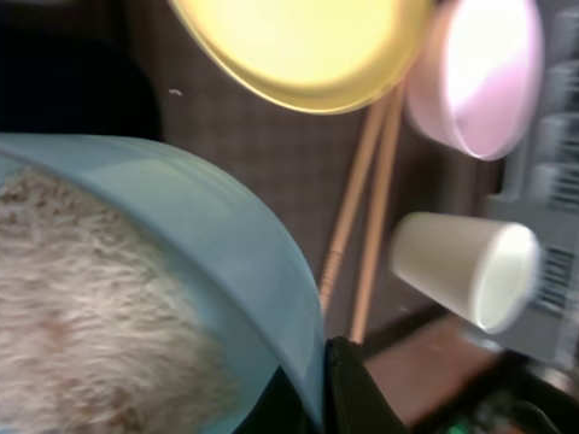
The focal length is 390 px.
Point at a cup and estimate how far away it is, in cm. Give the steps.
Position in the image: (465, 258)
Endpoints: (439, 303), (489, 219)
Apparent size = √((489 - 439)² + (303 - 219)²) = 98 px
Real size ≈ 6.8 cm
Distance = focal length × real size / apparent size = 390 × 6.8 / 98 = 27.1 cm
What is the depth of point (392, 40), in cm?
25.8
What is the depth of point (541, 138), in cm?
33.0
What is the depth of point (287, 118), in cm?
23.3
